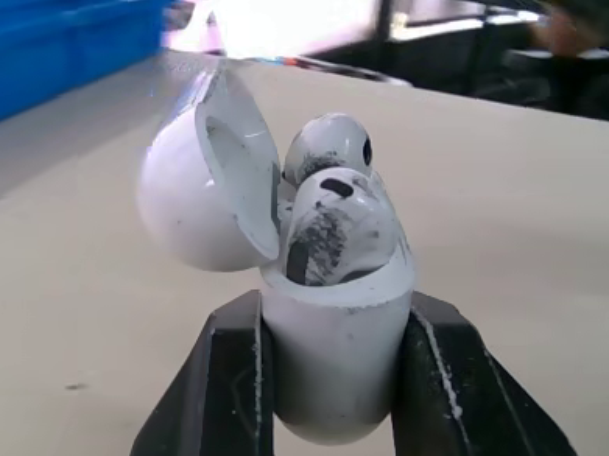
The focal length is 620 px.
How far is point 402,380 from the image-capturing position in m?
0.08

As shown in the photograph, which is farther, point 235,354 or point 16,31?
point 16,31

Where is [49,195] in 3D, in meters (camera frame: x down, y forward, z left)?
(-0.017, 0.323, 0.136)

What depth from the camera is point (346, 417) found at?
8.0cm

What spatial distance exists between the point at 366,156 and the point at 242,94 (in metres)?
0.02

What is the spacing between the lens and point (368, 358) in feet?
0.25

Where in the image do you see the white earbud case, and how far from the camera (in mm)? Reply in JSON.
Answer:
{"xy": [332, 364], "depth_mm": 75}

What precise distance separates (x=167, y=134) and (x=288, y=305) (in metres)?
0.02

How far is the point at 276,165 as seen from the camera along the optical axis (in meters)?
0.09

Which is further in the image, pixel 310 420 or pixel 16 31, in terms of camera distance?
pixel 16 31

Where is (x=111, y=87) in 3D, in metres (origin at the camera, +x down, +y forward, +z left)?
(-0.116, 0.512, 0.161)

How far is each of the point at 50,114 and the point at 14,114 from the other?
24 millimetres

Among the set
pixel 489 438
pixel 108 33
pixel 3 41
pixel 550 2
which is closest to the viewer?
pixel 489 438

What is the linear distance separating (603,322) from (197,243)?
0.792 feet

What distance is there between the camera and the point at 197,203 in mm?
67

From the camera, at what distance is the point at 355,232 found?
7.4 cm

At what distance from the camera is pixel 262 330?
75mm

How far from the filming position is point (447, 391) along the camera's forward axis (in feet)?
0.22
